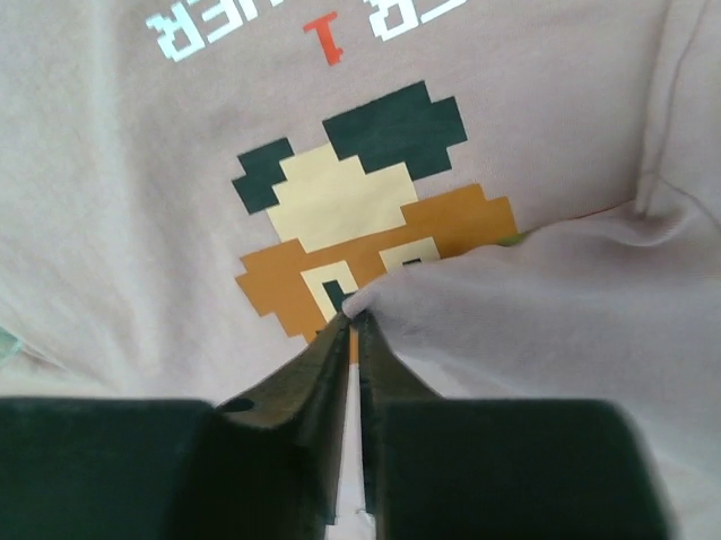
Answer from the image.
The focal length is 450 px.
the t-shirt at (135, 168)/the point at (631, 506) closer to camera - the point at (631, 506)
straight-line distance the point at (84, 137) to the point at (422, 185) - 0.13m
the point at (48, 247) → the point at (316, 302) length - 0.12m
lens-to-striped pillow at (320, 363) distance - not in frame
